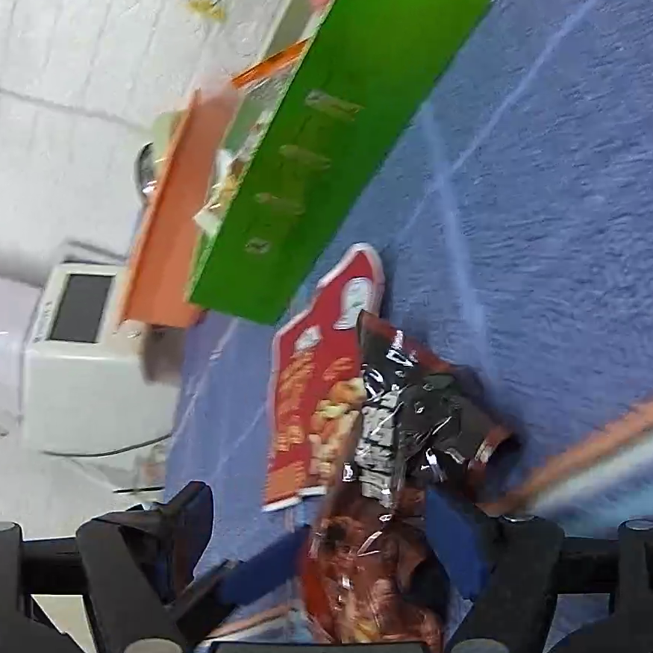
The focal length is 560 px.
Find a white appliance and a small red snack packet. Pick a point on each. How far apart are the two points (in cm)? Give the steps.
White appliance: at (5, 353), depth ≈ 90.7 cm
Small red snack packet: at (316, 390), depth ≈ 26.7 cm
Difference in the image plane ≈ 58.1 cm
Depth difference = 90.7 − 26.7 = 64.0 cm
Straight-line distance = √(difference in the image plane² + depth difference²) = √(58.1² + 64.0²) = 86.4 cm
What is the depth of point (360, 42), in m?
0.243
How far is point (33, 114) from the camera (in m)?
0.757
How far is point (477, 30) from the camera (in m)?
0.232
